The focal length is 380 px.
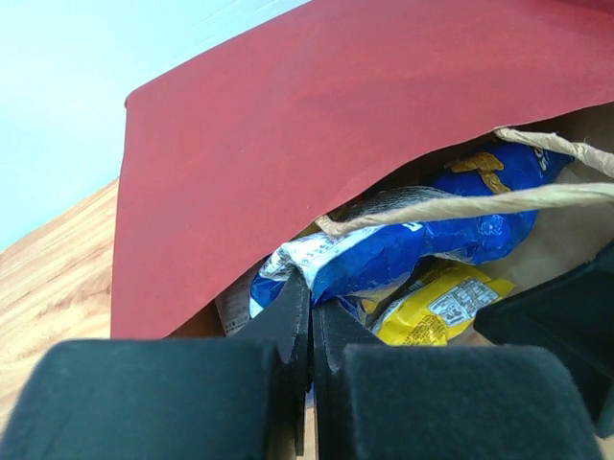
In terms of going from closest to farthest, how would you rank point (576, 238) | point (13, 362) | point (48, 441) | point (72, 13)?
point (48, 441) → point (576, 238) → point (72, 13) → point (13, 362)

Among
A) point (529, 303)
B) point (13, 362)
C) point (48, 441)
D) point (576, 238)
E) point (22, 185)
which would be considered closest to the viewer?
point (48, 441)

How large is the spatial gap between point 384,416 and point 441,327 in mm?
244

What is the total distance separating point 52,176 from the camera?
1.437 feet

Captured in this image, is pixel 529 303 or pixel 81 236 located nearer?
pixel 529 303

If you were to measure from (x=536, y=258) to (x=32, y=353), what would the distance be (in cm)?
47.3

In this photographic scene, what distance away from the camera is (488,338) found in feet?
0.658

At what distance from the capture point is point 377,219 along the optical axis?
0.134 meters

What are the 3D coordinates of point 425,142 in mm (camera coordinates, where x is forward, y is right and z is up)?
(173, 52, 42)

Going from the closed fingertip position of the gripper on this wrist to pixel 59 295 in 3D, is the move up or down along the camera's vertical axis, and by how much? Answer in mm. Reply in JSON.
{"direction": "down", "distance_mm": 50}

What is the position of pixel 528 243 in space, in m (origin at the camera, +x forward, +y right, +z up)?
(0.255, 0.148, -0.007)

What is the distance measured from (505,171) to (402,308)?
0.374 feet

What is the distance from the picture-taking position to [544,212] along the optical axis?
256 mm

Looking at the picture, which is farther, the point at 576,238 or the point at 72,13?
the point at 72,13

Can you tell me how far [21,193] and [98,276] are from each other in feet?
0.475

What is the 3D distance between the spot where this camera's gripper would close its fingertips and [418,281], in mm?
150

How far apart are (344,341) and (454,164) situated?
0.168m

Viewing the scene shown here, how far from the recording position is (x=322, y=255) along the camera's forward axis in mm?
119

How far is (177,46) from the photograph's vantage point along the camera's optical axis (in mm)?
400

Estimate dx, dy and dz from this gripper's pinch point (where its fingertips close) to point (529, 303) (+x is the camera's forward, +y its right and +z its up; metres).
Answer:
(0.026, 0.103, -0.014)

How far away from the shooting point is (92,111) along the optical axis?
40.7 cm

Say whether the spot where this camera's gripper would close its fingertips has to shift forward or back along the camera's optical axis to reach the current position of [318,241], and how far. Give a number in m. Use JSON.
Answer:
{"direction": "back", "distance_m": 0.024}

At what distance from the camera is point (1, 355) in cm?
39.3

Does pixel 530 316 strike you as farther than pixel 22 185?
No

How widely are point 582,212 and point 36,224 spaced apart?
575mm

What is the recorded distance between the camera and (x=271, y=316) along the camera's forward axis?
0.095 meters

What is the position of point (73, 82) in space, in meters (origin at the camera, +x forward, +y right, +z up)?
(0.378, -0.245, 0.154)
